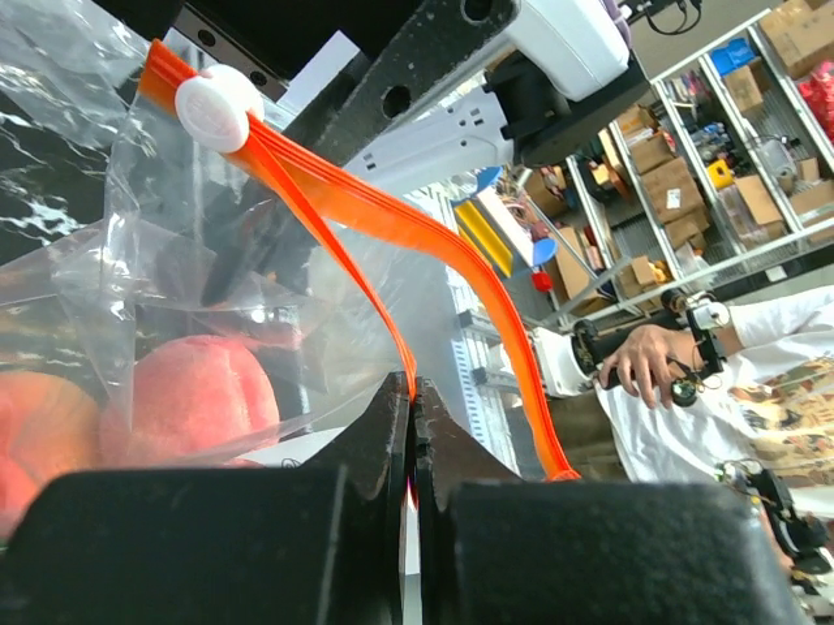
Query: How wide must the gripper open to fit around the white slider at pixel (213, 103) in mm? Roughly is fine. Return JSON.
Result: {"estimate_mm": 20}
Query: I'd like the distance from the camera to the white slider at pixel (213, 103). In mm, please. Roughly is fine. Return JSON.
Result: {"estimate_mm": 120}
